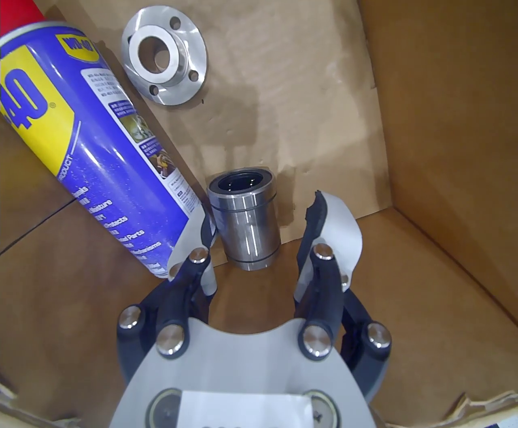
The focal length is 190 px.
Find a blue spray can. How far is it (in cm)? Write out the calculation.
Location: (92, 162)
Endpoints: (47, 168), (130, 99)
Apparent size = √((130 - 47)² + (168 - 99)²) = 108 px
Actual size ≈ 6.2 cm
Distance from the camera = focal length × actual size / apparent size = 190 × 6.2 / 108 = 10.9 cm
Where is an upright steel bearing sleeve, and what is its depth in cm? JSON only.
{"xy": [247, 226], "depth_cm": 14.0}
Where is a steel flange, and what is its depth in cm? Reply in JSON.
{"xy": [164, 65], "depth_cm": 12.7}
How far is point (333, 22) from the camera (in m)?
0.113
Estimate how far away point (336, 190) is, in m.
0.177
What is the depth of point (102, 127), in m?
0.102
